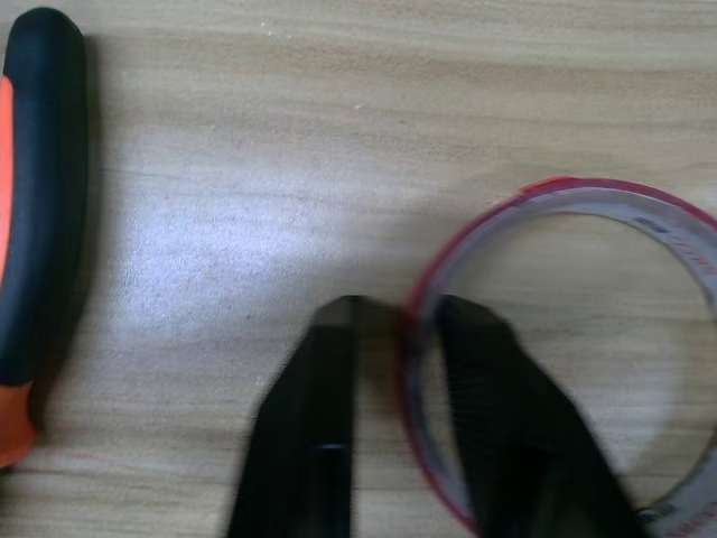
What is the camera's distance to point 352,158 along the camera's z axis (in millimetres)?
109

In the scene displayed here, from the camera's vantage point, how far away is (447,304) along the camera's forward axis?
0.09 meters

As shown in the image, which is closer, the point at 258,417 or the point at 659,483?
the point at 258,417

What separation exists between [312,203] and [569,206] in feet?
0.20

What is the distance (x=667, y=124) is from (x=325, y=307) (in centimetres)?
10.2

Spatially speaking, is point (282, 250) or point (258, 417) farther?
point (282, 250)

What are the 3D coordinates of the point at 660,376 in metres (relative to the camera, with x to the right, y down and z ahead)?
(0.078, 0.027, 0.110)

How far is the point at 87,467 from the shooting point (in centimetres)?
10.5

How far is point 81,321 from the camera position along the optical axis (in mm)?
104

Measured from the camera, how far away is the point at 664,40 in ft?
0.38

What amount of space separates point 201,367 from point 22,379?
0.04 meters

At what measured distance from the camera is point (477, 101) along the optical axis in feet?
0.37

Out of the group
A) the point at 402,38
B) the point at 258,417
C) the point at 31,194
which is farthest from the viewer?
the point at 402,38

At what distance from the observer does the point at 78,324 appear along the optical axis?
104 millimetres

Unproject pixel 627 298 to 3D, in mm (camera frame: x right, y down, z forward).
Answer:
(69, 7, 110)

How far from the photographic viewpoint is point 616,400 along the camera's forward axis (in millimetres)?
110

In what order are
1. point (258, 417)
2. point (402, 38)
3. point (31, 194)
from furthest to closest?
point (402, 38) > point (31, 194) > point (258, 417)

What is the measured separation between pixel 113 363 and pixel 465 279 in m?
0.09

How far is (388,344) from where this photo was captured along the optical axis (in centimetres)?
10.7

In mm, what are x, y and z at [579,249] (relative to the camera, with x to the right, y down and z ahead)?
(57, -5, 110)

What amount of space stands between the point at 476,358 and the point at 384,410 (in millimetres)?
37
